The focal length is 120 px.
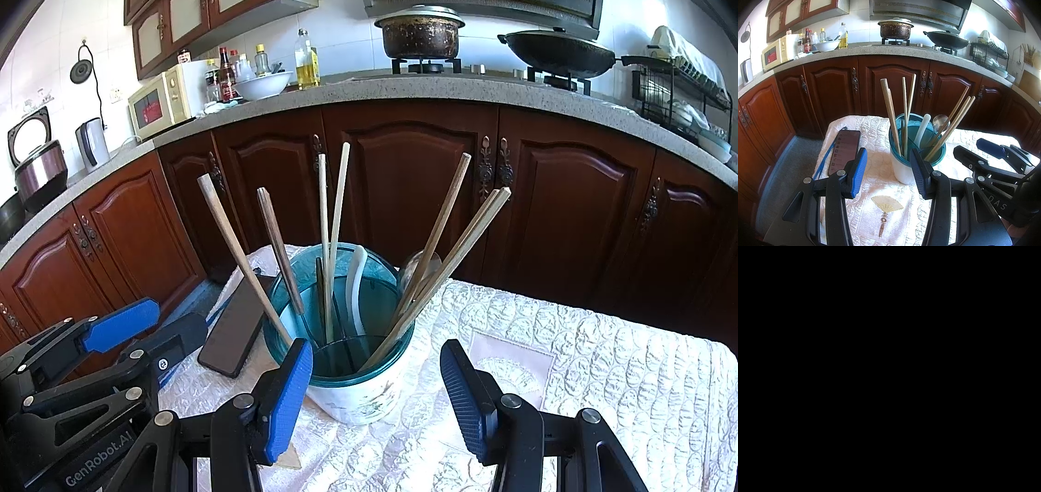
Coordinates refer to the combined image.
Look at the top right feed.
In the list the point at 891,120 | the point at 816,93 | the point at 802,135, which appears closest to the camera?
the point at 891,120

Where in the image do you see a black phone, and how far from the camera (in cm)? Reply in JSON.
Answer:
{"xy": [845, 149], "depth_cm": 31.4}

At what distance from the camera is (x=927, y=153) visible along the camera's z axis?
0.24 m

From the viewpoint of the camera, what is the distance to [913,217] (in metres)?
0.19

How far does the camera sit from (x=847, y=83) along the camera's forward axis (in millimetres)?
636

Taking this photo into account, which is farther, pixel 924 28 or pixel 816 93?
pixel 924 28

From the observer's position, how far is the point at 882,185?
255 mm

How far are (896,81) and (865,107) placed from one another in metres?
0.26

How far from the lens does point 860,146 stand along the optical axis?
0.33 meters

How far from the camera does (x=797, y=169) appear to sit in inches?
28.08

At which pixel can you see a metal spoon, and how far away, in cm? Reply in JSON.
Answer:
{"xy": [941, 122], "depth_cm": 23.9}

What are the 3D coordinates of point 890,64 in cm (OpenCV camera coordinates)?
(1.2, -31.5, 56.6)

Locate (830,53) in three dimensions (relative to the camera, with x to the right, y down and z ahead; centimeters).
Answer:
(-31.6, -39.1, 50.2)

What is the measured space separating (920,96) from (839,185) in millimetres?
675

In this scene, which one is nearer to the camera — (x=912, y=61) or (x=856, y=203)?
(x=856, y=203)

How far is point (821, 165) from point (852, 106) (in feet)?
1.69

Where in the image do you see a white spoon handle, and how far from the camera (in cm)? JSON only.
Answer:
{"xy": [923, 126], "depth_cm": 22.3}

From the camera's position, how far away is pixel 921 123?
0.732 ft

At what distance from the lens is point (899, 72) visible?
590 mm

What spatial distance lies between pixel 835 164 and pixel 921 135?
23.2 cm

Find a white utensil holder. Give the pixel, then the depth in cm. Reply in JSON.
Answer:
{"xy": [903, 171], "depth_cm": 21.1}
